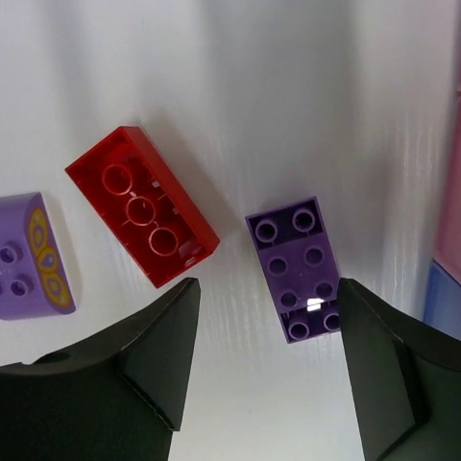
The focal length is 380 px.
### Under 60 millimeters from my fingertips to the purple brick seen at (12, 256)?
Nope.

